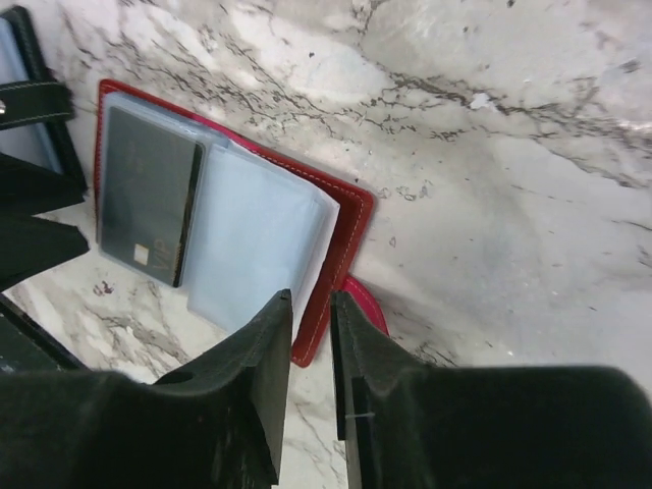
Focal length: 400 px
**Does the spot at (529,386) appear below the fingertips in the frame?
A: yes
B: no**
A

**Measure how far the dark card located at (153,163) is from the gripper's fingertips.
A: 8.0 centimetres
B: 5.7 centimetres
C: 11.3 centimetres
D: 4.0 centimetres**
C

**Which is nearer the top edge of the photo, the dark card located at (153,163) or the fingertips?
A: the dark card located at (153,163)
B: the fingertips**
A

